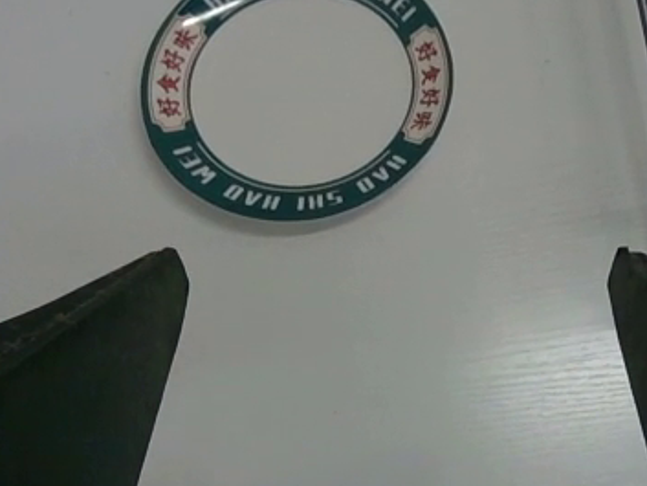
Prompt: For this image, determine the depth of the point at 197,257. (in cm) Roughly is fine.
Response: It's 41 centimetres away.

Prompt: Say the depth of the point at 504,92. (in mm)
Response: 415 millimetres from the camera.

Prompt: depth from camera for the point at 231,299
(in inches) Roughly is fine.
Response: That's 16 inches.

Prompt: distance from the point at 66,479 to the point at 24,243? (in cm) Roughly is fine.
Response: The distance is about 34 centimetres.

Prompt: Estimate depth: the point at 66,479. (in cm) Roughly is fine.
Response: Close to 11 centimetres.

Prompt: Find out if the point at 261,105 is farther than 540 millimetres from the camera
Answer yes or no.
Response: No.

